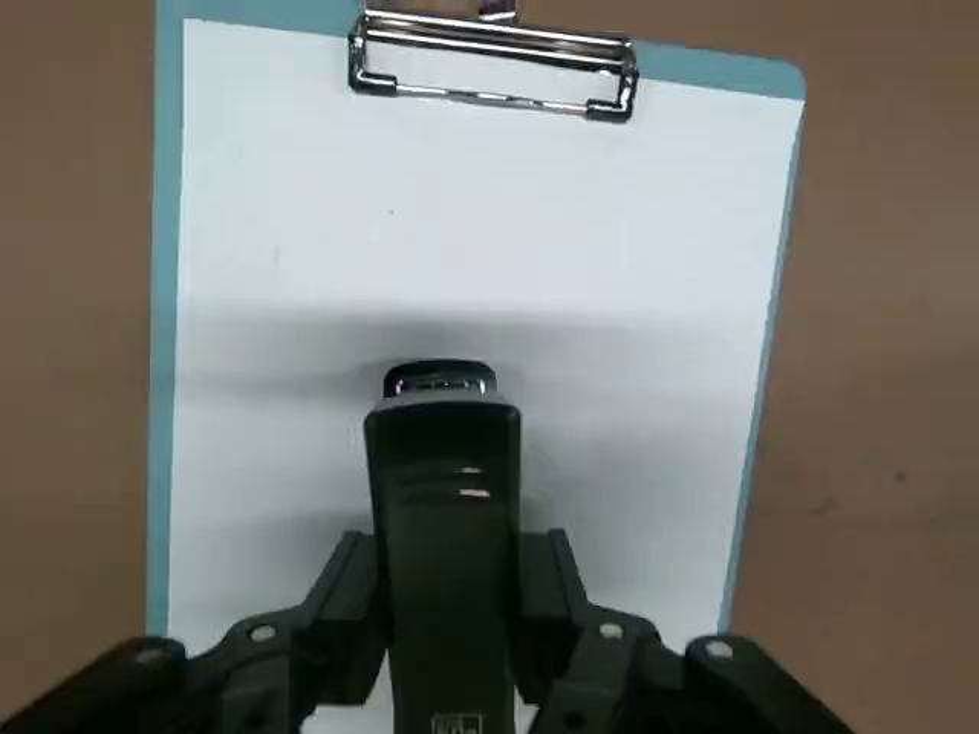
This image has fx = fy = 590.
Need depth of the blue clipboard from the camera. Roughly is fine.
Approximately 20 centimeters.
